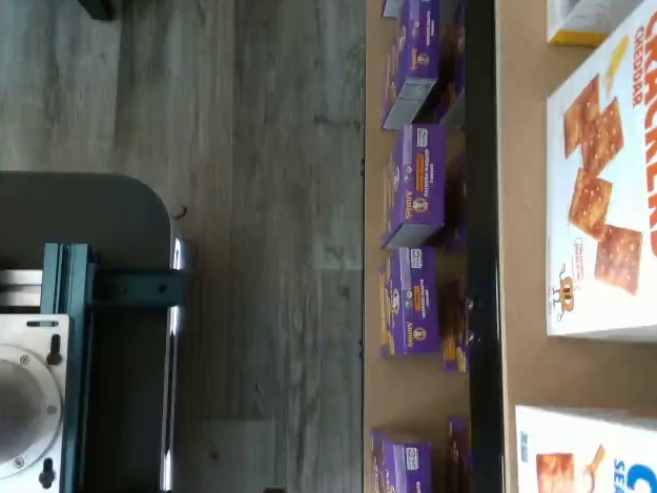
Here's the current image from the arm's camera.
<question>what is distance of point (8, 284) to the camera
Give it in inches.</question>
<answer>About 27.1 inches from the camera.</answer>
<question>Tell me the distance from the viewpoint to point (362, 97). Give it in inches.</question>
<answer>About 45.1 inches.</answer>
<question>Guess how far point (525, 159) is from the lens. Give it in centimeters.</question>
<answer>Estimated at 36.9 centimeters.</answer>
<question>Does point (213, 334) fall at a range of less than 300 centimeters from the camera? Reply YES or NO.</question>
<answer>YES.</answer>
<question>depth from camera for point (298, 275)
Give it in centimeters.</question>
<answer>Close to 107.6 centimeters.</answer>
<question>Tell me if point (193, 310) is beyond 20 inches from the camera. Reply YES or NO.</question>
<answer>YES.</answer>
